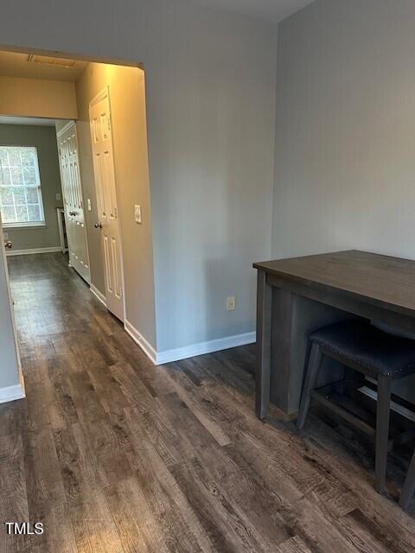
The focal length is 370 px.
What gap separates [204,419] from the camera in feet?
7.07

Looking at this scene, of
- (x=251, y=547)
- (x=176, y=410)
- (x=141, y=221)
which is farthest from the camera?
(x=141, y=221)

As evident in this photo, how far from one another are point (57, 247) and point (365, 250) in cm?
672

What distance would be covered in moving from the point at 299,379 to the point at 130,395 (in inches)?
42.9

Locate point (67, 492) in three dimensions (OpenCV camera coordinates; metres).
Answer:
(-0.62, 0.96, 1.66)

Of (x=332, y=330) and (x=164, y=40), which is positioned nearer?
(x=332, y=330)

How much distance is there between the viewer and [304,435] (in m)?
2.00

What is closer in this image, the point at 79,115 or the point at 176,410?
the point at 176,410

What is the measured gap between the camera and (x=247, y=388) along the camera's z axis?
2.48m

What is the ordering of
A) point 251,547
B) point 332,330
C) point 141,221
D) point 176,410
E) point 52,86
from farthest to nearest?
point 52,86 > point 141,221 > point 176,410 > point 332,330 > point 251,547

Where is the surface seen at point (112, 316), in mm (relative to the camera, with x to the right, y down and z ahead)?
(-982, 417, 3877)

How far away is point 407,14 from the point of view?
6.12 feet

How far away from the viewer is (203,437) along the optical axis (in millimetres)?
1998

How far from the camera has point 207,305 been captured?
2.94 metres

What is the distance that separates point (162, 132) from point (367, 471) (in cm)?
226

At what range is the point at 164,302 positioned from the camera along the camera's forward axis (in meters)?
2.76

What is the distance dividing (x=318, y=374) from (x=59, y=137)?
17.4ft

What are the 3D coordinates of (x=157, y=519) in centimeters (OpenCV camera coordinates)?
(-20, 98, 151)

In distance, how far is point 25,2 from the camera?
1960 millimetres

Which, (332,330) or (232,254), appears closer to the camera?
(332,330)

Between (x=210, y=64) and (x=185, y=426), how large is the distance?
2338mm

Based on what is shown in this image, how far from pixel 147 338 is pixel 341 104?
7.04 ft

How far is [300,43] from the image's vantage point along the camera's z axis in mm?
2539
